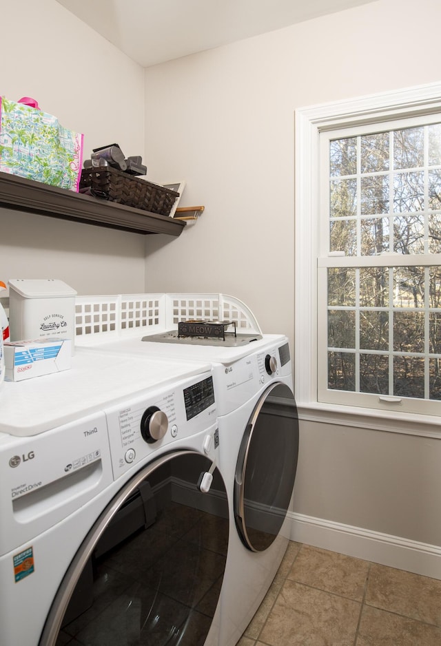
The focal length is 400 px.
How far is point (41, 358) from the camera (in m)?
0.999
